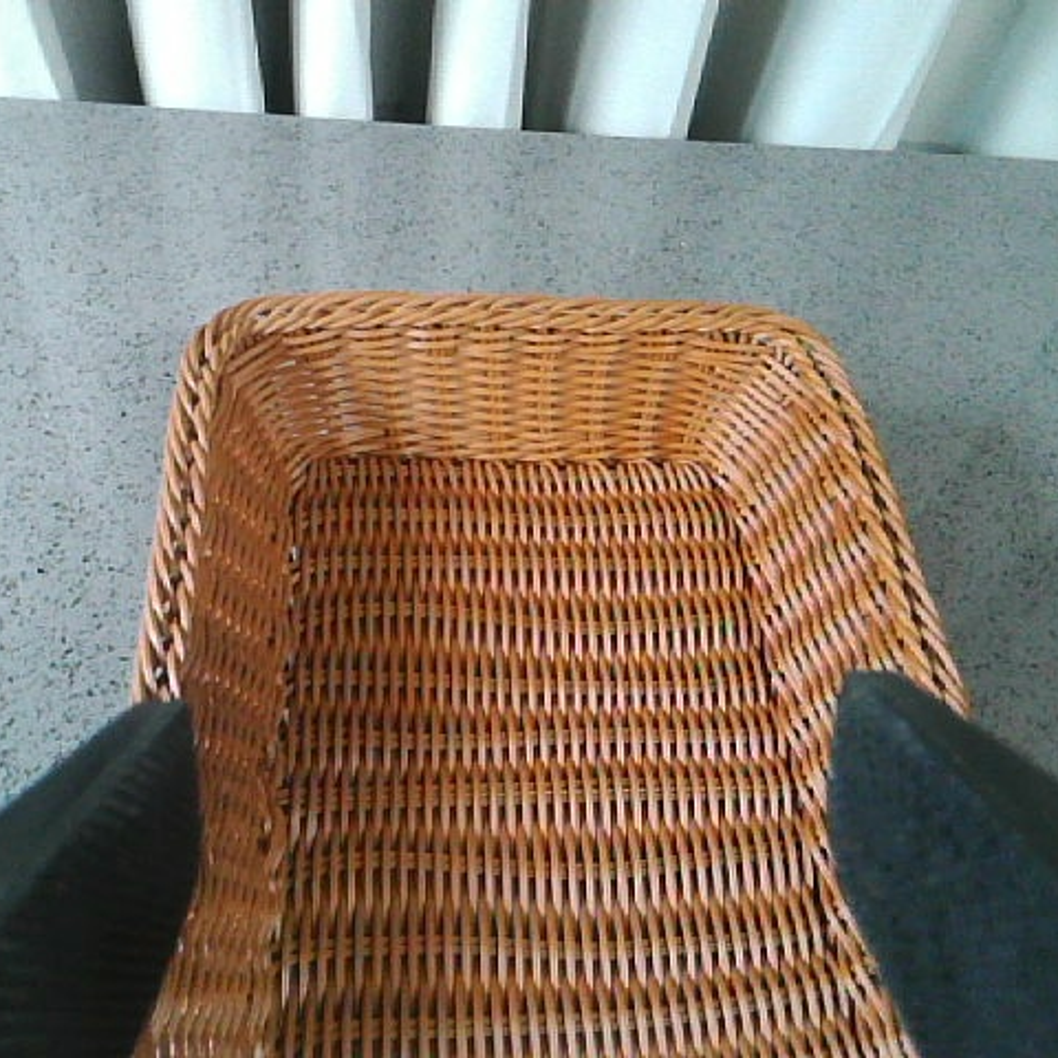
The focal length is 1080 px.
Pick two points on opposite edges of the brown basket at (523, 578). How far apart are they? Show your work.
Physical size ≈ 24.3 cm
Opposite edges: (137, 674), (955, 674)
Size in pixels = 955 - 137 = 818 px
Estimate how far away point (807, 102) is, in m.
0.603
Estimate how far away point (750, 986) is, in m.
0.323
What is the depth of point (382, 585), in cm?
39.2
